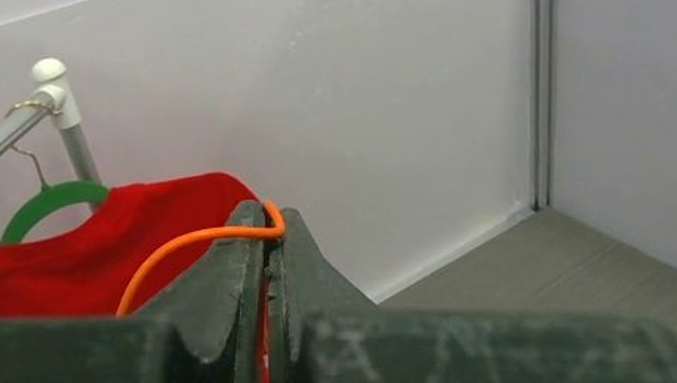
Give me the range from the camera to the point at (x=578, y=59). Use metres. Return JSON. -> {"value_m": 1.047}
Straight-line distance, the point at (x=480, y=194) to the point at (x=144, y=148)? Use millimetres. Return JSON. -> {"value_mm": 622}
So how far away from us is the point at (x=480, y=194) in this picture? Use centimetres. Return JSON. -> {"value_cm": 114.9}
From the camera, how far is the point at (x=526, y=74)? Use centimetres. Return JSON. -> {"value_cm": 110.1}
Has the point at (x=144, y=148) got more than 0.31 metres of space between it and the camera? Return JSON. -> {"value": true}
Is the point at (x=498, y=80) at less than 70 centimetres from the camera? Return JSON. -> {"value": false}
